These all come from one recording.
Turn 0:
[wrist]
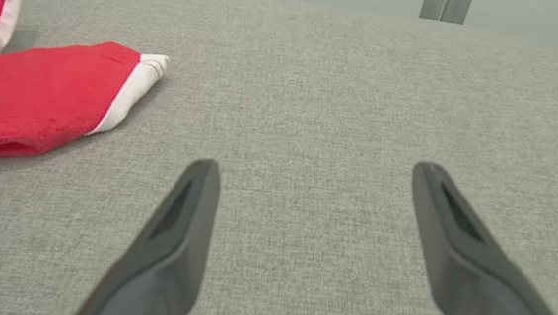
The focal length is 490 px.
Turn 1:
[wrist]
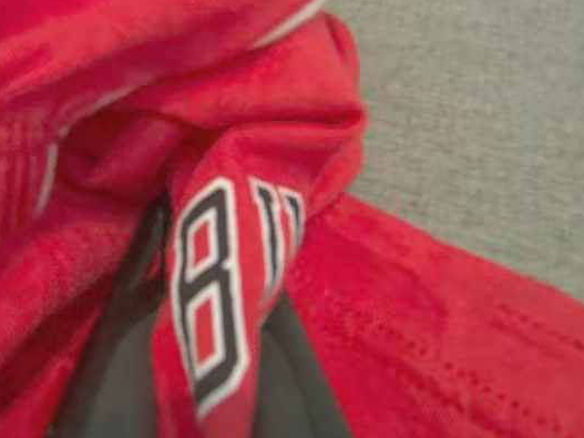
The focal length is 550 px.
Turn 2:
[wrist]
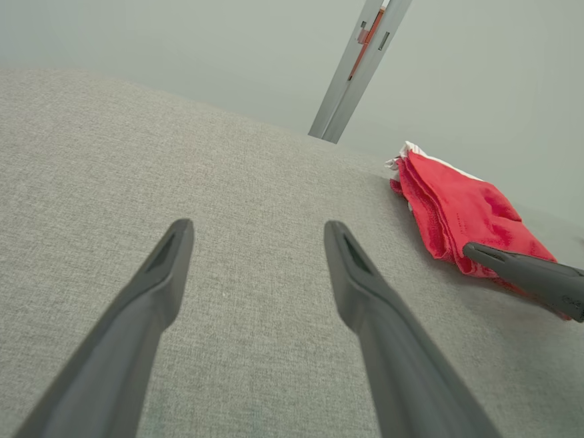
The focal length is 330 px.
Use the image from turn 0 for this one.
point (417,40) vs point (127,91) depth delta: 13.4 cm
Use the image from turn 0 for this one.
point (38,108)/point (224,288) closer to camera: point (224,288)
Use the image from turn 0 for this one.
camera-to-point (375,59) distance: 35.4 cm
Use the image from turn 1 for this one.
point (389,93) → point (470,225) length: 3.9 cm
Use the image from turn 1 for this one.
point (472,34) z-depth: 15.8 cm
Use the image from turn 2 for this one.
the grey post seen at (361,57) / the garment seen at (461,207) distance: 49.1 cm
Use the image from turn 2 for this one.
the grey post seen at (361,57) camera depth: 67.7 cm
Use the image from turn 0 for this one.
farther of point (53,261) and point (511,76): point (511,76)
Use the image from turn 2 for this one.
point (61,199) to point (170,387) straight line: 14.6 cm
